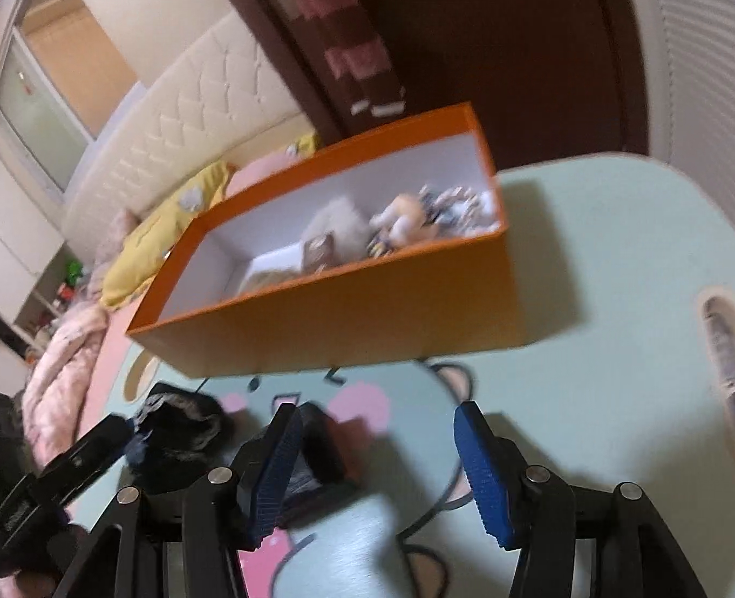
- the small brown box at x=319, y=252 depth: 18.2 centimetres.
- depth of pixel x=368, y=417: 15.7 centimetres.
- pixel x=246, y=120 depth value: 76.7 centimetres.
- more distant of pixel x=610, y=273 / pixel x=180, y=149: Pixel x=180, y=149.
